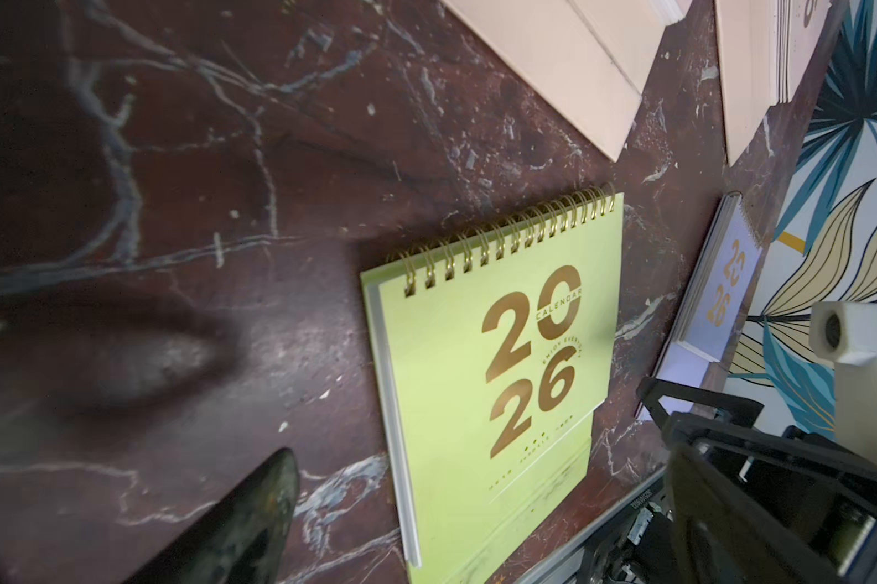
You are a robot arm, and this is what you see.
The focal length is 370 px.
finger-to-lime green calendar at 494,306 gap: 6.8cm
